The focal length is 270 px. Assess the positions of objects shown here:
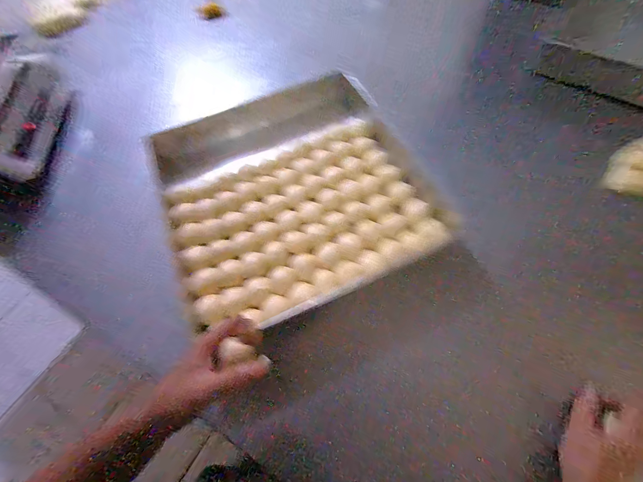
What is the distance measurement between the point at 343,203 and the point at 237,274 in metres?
0.211

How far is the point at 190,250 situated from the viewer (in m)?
0.435

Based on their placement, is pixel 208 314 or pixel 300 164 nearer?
pixel 208 314

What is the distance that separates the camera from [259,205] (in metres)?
0.469

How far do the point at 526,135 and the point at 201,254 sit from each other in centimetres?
58.6

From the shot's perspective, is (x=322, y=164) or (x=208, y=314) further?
(x=322, y=164)

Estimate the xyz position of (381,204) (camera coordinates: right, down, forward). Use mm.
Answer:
(103, -63, 467)

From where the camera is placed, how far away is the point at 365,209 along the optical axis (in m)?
0.463

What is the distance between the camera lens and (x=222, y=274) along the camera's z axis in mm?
417

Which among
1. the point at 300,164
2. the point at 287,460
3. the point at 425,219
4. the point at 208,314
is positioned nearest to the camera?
the point at 287,460

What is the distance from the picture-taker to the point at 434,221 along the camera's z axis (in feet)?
1.423

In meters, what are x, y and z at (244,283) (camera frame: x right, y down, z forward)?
(-0.118, 0.065, 0.416)

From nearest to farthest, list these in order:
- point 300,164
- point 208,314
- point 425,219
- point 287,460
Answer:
point 287,460
point 208,314
point 425,219
point 300,164

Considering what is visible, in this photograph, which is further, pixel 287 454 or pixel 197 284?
pixel 197 284

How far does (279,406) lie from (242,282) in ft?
0.619

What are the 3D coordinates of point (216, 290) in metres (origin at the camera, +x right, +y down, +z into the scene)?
(-0.158, 0.075, 0.407)

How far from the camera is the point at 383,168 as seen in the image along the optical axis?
495 millimetres

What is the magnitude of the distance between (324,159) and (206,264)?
0.893 ft

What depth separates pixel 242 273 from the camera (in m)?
0.421

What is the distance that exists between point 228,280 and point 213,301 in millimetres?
37

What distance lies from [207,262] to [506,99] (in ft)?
1.906

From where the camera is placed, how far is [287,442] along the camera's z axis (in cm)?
27.6

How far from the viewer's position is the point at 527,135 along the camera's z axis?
1.533 ft
